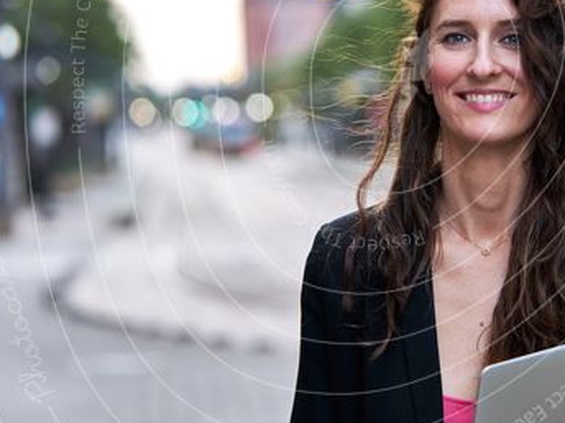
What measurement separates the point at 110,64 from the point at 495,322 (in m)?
3.04

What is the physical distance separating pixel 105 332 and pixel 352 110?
9420mm

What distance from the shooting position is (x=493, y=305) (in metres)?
2.65

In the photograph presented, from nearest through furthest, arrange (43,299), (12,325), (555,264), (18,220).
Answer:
1. (555,264)
2. (12,325)
3. (43,299)
4. (18,220)

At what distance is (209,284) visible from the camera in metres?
16.0

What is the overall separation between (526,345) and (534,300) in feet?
0.24

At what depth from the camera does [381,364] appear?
257cm

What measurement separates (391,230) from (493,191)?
0.64 ft

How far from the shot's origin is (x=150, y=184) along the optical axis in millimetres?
52228

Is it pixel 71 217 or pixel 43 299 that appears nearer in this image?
pixel 43 299

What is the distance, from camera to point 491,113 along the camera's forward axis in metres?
2.63

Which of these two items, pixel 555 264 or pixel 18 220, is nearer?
pixel 555 264

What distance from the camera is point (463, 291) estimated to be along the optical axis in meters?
2.67

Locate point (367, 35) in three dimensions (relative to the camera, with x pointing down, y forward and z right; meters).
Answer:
(-0.35, 3.20, 0.17)

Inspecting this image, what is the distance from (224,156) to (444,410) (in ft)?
3.30

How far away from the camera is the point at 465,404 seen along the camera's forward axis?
100 inches

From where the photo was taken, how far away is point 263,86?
3.61 meters

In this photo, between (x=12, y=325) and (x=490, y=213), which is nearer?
(x=490, y=213)

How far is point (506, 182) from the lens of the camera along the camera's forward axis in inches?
106

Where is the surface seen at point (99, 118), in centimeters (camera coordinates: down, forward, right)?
(-288, 5076, -564)

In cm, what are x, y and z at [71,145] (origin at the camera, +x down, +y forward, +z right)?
(-204, 5005, -640)

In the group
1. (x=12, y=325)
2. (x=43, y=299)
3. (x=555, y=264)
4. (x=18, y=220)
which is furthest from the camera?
(x=18, y=220)

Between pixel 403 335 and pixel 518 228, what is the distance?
27cm
